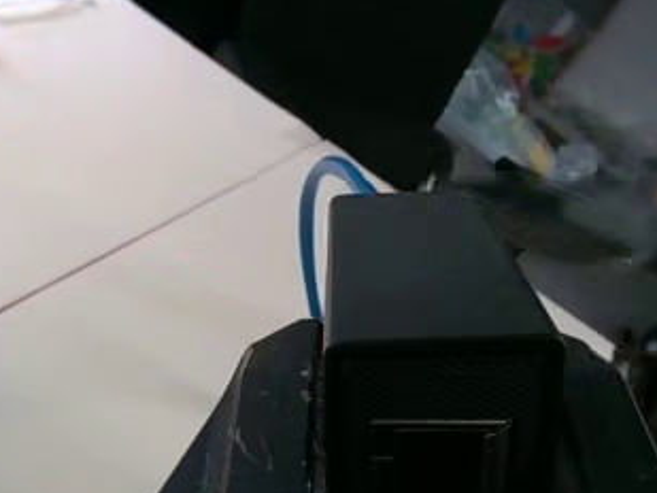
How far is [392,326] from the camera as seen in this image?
2.81 inches

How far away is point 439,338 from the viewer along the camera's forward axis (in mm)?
69

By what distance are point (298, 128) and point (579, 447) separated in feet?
2.051

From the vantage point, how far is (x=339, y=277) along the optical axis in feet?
0.272

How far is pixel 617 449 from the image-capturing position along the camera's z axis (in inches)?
2.67

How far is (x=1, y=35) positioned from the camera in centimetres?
54.6

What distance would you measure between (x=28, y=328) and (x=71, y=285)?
40 millimetres

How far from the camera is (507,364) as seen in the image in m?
0.069

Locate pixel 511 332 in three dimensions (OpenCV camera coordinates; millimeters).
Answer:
(15, 7, 69)

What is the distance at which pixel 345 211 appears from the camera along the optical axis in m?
0.102

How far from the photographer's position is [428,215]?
0.099m

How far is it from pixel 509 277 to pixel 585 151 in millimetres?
1560

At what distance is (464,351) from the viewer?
0.069 metres

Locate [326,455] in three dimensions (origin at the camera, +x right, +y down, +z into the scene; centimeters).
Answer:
(0.0, 1.8, 7.0)

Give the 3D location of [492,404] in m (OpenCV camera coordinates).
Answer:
(0.014, 0.013, 0.069)
